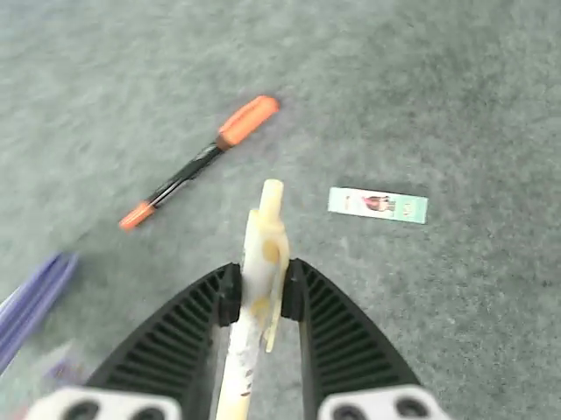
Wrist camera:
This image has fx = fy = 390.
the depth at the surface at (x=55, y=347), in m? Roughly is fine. Roughly 0.30 meters from the viewpoint.
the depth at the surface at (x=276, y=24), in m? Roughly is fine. Roughly 0.27 meters from the viewpoint.
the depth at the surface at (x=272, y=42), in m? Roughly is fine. Roughly 0.27 meters from the viewpoint.
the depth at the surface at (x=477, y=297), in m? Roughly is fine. Roughly 0.25 meters from the viewpoint.
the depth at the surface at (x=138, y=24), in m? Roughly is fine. Roughly 0.29 meters from the viewpoint.
